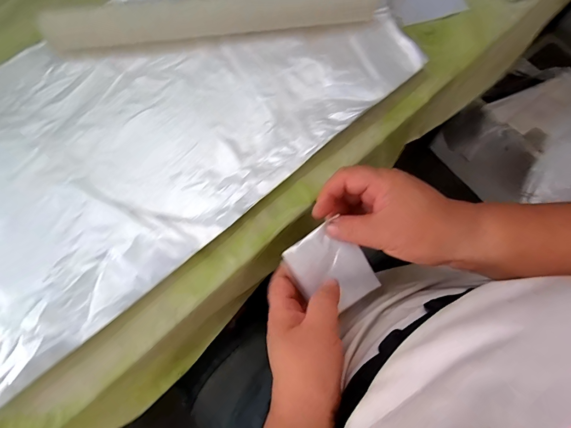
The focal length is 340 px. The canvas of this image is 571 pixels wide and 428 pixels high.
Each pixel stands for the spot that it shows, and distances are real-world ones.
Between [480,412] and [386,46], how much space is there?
14.66 inches

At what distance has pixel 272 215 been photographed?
355 mm

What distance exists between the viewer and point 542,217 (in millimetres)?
268

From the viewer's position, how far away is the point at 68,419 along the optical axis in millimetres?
299

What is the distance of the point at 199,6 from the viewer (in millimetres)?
376

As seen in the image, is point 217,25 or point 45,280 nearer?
point 45,280

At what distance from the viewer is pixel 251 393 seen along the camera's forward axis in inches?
15.55

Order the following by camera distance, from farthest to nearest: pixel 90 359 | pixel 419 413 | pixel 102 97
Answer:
pixel 102 97
pixel 90 359
pixel 419 413

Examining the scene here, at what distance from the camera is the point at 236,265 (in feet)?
1.130

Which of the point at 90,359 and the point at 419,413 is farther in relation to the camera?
the point at 90,359

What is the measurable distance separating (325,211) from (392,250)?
0.066 meters

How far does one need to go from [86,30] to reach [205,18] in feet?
0.424

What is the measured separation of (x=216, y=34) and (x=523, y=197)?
32.69 inches

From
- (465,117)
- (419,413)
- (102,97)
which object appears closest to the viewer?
(419,413)

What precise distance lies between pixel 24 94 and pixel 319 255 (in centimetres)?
36.0

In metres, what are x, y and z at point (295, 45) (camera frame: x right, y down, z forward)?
(0.012, -0.195, 0.390)

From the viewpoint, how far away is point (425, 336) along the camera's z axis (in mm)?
253

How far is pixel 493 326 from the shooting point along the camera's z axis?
21.5 centimetres

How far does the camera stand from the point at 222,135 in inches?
14.23

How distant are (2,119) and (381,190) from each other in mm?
390

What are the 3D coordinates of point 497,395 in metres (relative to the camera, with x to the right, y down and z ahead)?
(0.111, 0.095, 0.177)

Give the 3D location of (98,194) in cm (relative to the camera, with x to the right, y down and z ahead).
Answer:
(-18.4, -1.9, 33.3)

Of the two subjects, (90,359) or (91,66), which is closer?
(90,359)
